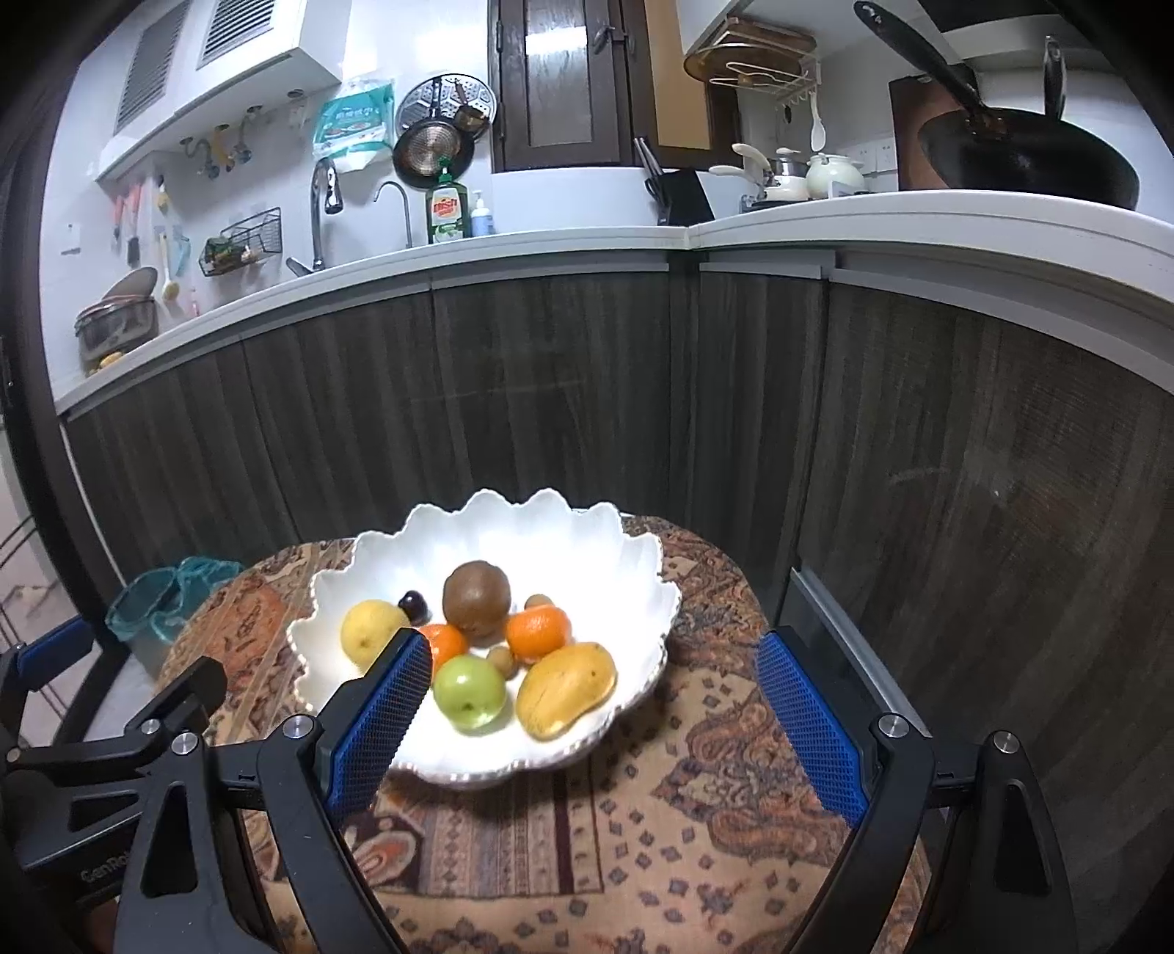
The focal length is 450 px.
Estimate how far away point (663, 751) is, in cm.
25.2
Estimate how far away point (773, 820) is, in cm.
19.8
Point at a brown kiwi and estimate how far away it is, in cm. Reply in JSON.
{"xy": [478, 599], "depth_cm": 32.4}
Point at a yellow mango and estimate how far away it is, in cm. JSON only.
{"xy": [566, 688], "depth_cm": 26.0}
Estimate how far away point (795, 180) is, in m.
0.870
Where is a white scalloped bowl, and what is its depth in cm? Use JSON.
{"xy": [587, 535], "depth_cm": 39.0}
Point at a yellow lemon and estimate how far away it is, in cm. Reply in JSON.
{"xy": [370, 630], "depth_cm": 27.9}
